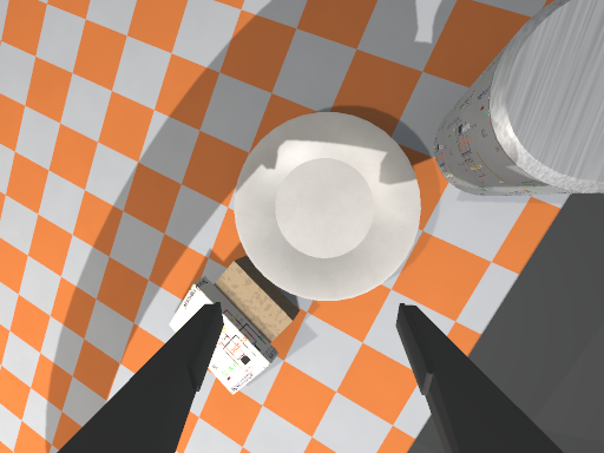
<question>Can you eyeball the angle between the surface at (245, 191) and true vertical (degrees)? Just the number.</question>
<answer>72</answer>
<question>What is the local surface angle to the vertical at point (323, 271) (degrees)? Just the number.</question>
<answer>66</answer>
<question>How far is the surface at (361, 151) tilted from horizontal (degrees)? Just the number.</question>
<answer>22</answer>
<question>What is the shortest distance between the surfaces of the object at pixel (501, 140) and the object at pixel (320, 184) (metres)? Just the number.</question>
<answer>0.02</answer>
